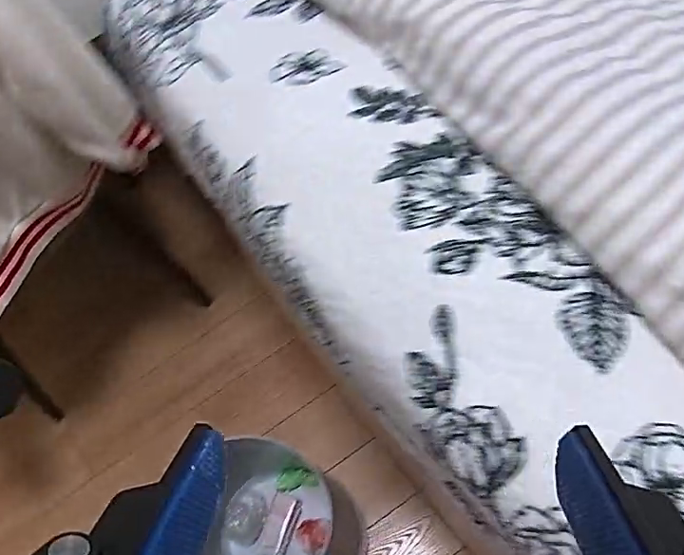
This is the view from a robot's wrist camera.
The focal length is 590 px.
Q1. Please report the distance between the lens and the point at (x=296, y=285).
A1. 19.4 inches.

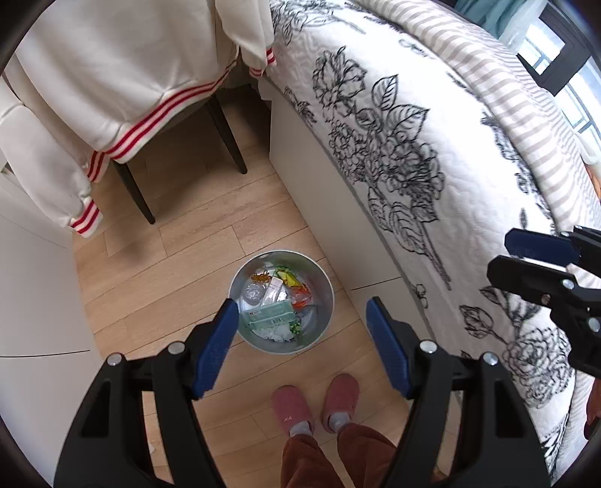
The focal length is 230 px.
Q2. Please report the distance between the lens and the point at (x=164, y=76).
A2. 10.3 inches.

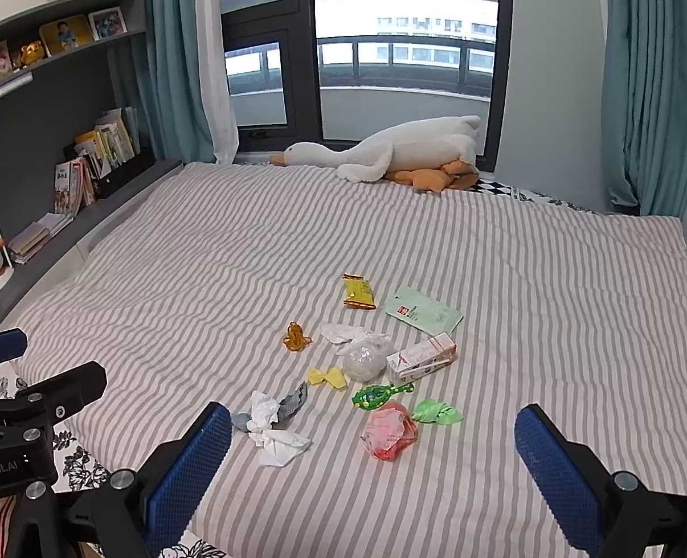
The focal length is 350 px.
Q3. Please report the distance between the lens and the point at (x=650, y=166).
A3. 28.0 inches.

